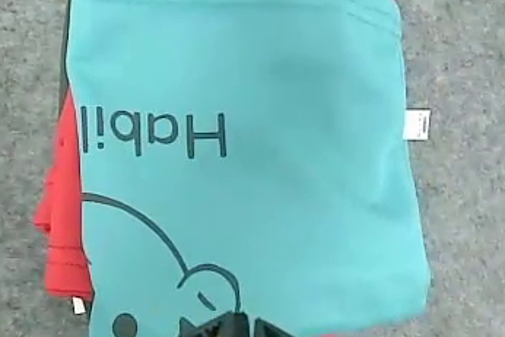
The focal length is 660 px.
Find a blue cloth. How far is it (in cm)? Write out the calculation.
Pixel: (238, 80)
Edges: (81, 155), (400, 133)
Size in pixels = √((400 - 81)² + (155 - 133)²) = 320 px
Physical size ≈ 13.6 cm
Distance from the camera = focal length · physical size / size in pixels = 660 · 13.6 / 320 = 28.1 cm
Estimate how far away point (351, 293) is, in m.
0.282
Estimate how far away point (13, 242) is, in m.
0.311
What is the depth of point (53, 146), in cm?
32.3
